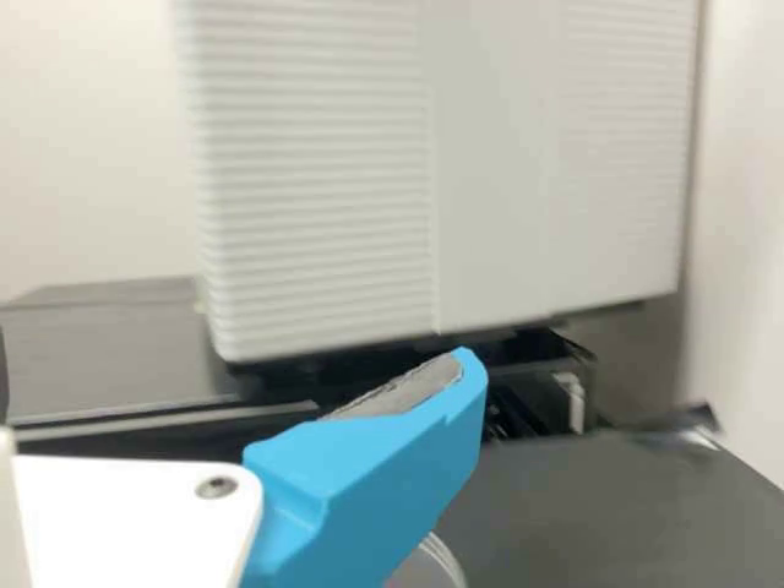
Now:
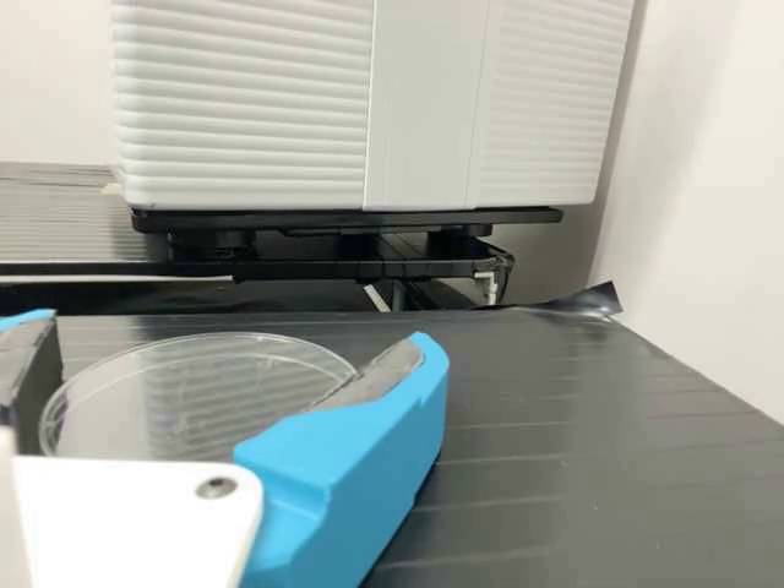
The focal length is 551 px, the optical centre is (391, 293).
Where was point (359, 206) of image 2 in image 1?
[433, 331]
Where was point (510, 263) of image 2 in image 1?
[592, 364]
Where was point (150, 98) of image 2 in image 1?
[236, 265]
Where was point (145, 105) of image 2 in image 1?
[232, 272]
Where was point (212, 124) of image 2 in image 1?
[291, 278]
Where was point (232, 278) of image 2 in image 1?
[316, 404]
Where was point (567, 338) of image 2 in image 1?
[667, 471]
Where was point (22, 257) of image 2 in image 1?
[129, 404]
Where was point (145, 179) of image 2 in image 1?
[235, 335]
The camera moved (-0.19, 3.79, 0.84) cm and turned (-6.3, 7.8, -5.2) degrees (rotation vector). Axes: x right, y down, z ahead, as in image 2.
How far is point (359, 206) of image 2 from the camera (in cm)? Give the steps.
In image 1: (433, 331)
Lens distortion: small
With the camera's turn undone = (433, 331) rotated by (6.3, -7.8, 5.2) degrees = (357, 271)
Shift in y = 271 - 206 = 65 px
Pixels from centre = 271 - 293 = -22 px
Depth = (focal length × move down - pixels from centre × move ahead) / shift = (551 × 3.79 - (-22) × 0.84) / 65 = (2088.29 - (-18.48)) / 65 = 2106.77 / 65 = 32.4 cm
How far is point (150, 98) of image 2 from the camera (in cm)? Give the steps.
In image 1: (236, 265)
Lens distortion: small
With the camera's turn undone = (236, 265) rotated by (6.3, -7.8, 5.2) degrees = (155, 182)
Shift in y = 182 - 98 = 84 px
Pixels from centre = 182 - 293 = -111 px
Depth = (focal length × move down - pixels from centre × move ahead) / shift = (551 × 3.79 - (-111) × 0.84) / 84 = (2088.29 - (-93.24)) / 84 = 2181.53 / 84 = 26.0 cm
